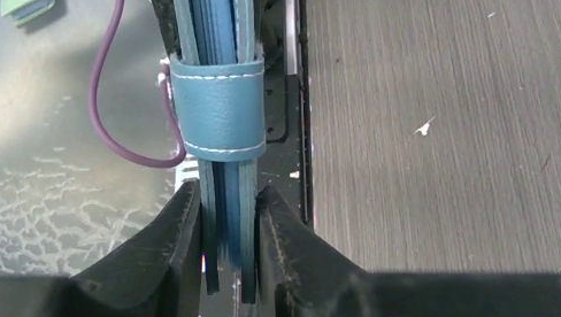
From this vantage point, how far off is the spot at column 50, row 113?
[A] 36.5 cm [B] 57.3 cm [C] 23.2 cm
B
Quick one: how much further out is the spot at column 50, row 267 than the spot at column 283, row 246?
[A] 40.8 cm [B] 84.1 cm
A
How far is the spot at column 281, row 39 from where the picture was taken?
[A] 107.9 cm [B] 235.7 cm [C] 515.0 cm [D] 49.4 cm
D
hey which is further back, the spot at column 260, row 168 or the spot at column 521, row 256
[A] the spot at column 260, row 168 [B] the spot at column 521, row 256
A
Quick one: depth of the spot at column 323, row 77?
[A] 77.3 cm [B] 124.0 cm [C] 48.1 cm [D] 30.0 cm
C
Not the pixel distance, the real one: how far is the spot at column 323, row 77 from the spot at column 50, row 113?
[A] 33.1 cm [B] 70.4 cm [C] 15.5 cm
A
